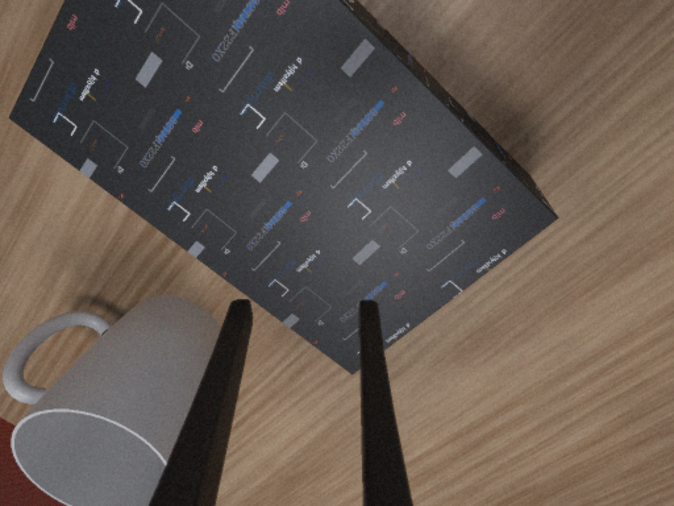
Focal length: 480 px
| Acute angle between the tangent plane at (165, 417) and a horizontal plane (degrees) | 89 degrees |
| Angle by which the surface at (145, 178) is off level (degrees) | 0 degrees |
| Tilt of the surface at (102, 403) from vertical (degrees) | 1 degree |
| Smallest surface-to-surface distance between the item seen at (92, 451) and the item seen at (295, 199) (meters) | 0.07 metres |
